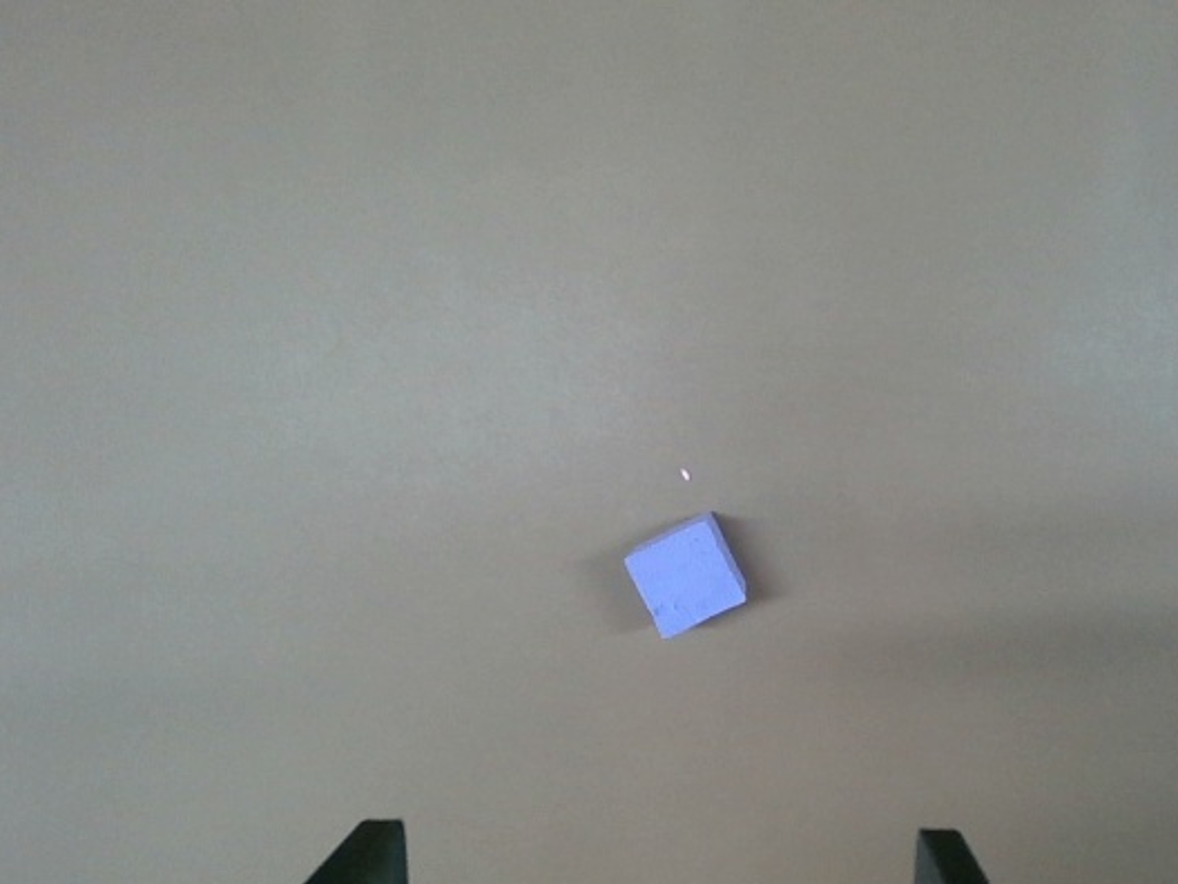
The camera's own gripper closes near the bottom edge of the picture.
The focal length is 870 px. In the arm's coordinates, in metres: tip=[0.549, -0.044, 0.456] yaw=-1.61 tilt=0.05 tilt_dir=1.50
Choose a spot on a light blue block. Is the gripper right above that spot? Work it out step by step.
Light blue block: at (688, 574)
Going straight down, the gripper lands at: (730, 586)
Error right in the picture ≈ -0.027 m
Error up in the picture ≈ 0.008 m
Picture right, in the arm's axes = (cos(yaw), sin(yaw)) = (cos(-1.61), sin(-1.61)) = (-0.039, -0.999)
Picture up, in the arm's axes = (-sin(yaw), cos(yaw)) = (0.999, -0.039)
Move = error right × picture right + error up × picture up = -0.027 × (-0.039, -0.999) + 0.008 × (0.999, -0.039) = (0.009, 0.027) m
Target = tip + move = (0.549, -0.044) + (0.009, 0.027) = (0.558, -0.017) m
Length of the move = √(0.009² + 0.027²) = 0.028 m
Lined up (within 0.02 m)? 0.028 ≥ 0.02, so no
